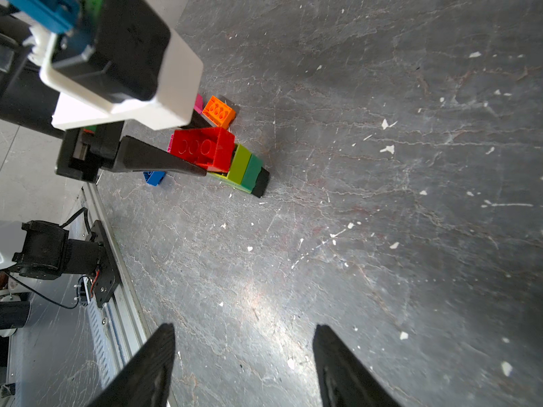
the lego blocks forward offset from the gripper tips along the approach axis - 16.0 cm
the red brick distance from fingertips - 14.5 cm
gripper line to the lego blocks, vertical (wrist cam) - Up 1.2 cm
